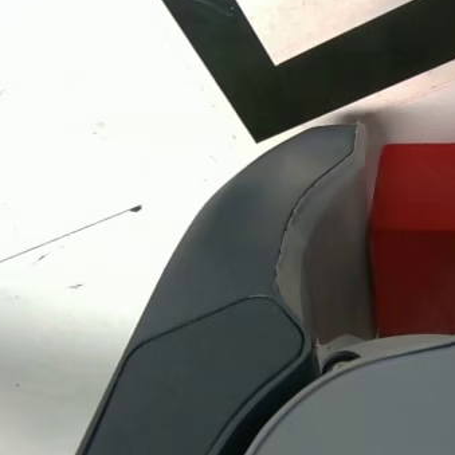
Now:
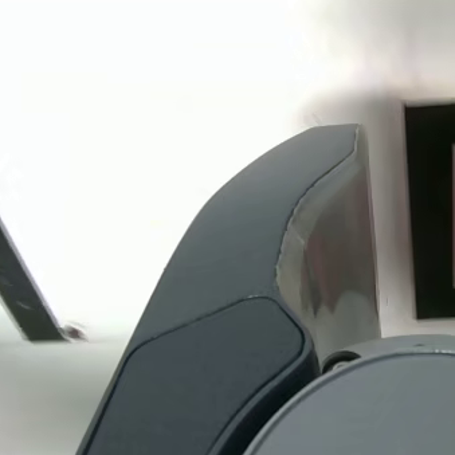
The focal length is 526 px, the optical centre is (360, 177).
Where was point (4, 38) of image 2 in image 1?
out of view
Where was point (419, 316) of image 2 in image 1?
[256, 133]
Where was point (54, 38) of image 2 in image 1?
out of view
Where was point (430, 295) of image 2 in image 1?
[249, 92]
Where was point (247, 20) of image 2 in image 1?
out of view
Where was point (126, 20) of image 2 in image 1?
out of view
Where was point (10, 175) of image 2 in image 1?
out of view
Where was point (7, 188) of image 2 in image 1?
out of view
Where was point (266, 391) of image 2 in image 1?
on the gripper
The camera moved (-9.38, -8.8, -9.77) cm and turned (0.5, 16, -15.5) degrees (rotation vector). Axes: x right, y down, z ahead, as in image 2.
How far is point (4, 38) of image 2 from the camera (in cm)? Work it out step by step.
Same point in image 1: out of view, so can't triangulate
Estimated depth: about 17.8 cm
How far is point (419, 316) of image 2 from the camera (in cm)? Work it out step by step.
Same point in image 1: (256, 133)
Lens distortion: small
Without the rotation = (256, 133) rotated by (-0.5, -16, 15.5) degrees = (109, 84)
Disparity in x = 109 - 419 = -310 px
Pixels from centre = 109 - 360 = -251 px
Depth = (focal length * move right - pixels from centre * move ahead) / disparity = (526 * (-9.38) - (-251) * (-9.77)) / (-310) = (-4933.88 - 2452.27) / (-310) = -7386.15 / (-310) = 23.8 cm
